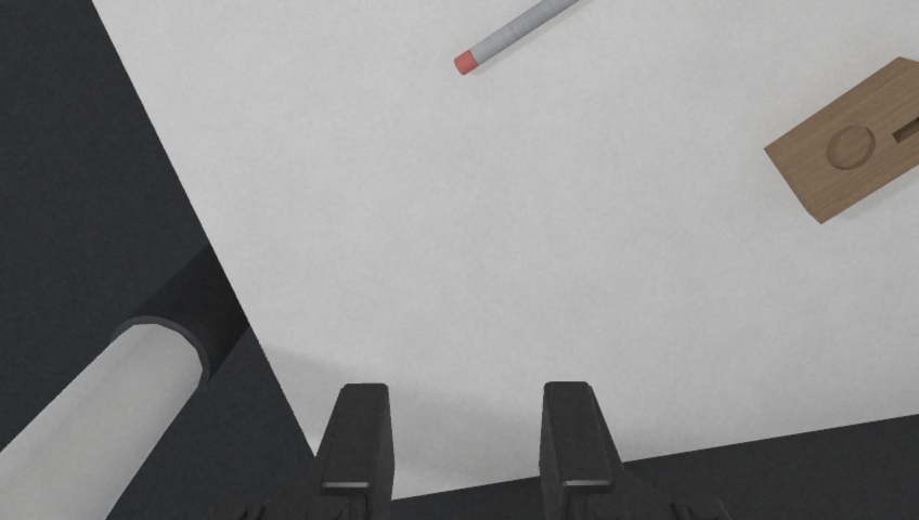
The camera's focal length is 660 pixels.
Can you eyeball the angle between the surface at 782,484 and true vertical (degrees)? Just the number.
0
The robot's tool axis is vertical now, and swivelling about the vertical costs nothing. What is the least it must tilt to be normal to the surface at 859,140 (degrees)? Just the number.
0
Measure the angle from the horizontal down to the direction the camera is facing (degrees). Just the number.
64
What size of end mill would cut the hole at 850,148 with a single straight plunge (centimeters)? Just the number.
3
